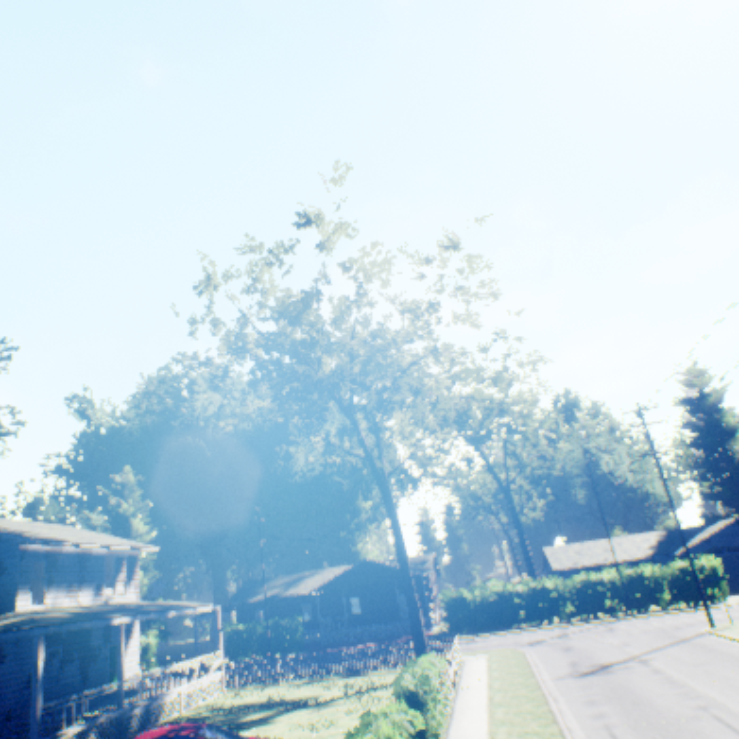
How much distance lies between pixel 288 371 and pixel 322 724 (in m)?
17.1

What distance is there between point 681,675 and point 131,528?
5144cm

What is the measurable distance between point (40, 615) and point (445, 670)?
51.9ft

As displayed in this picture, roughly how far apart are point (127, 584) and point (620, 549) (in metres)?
48.4

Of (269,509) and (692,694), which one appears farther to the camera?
(269,509)

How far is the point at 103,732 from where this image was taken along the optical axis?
22349 mm

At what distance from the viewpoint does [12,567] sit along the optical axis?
26093mm

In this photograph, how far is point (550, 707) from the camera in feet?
64.5

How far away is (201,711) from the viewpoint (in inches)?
1093

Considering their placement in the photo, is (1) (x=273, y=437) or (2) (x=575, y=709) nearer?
(2) (x=575, y=709)

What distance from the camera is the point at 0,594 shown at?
25.8 m

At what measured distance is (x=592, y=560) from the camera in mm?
61300

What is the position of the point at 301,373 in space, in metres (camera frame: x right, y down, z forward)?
(-3.96, 0.23, 33.58)

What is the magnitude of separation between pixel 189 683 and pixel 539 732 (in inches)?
740

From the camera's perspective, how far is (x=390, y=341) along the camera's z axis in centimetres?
3135

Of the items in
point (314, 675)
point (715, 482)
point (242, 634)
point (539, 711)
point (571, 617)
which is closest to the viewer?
point (539, 711)

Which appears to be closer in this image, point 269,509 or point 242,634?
point 242,634

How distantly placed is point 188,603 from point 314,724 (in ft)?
43.6

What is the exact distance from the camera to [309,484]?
76.2 metres

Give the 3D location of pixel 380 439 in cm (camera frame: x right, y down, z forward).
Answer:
(46, 405, 3525)

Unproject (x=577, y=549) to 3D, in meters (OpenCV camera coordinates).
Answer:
(21.01, 18.49, 65.05)

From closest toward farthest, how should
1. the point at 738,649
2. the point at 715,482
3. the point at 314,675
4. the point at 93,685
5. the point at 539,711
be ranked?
1. the point at 539,711
2. the point at 738,649
3. the point at 93,685
4. the point at 314,675
5. the point at 715,482

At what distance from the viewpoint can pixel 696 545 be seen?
56111 mm
